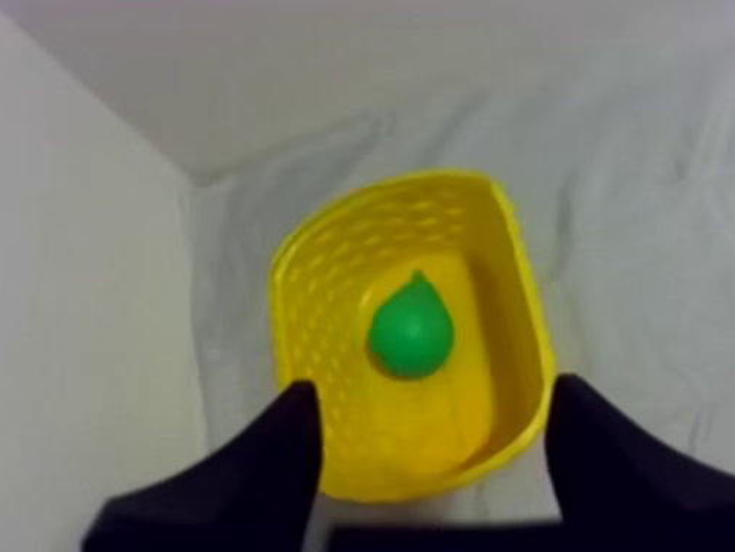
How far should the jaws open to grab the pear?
Approx. 2.6 inches
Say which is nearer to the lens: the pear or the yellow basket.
The pear
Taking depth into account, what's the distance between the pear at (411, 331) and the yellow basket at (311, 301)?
Approx. 4.4 inches
